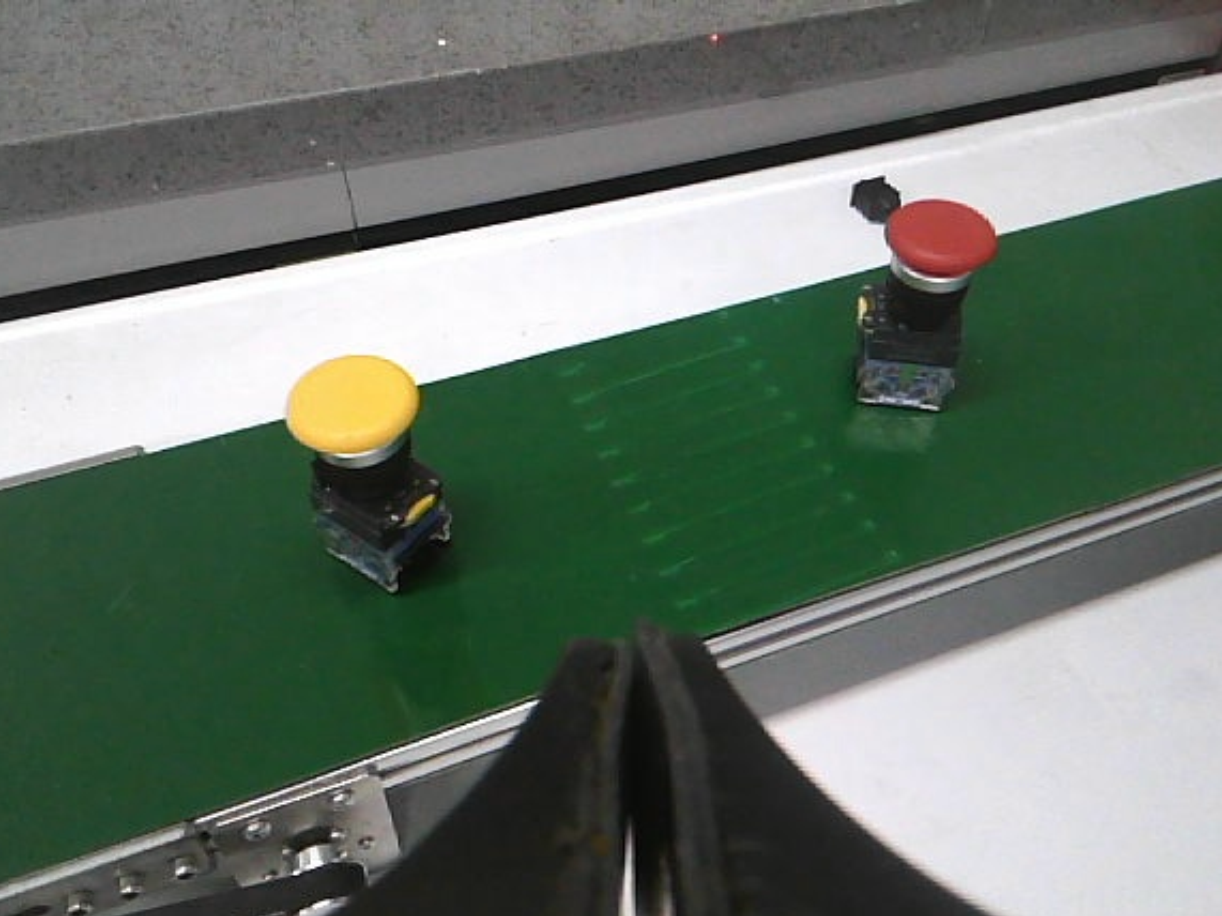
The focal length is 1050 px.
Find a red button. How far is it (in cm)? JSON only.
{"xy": [940, 236], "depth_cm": 36.0}
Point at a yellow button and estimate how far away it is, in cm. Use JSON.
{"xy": [352, 405], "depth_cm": 30.2}
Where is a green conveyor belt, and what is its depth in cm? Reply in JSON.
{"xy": [161, 653], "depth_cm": 33.8}
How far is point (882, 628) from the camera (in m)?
0.38
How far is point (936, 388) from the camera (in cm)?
39.8
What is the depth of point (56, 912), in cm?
29.5
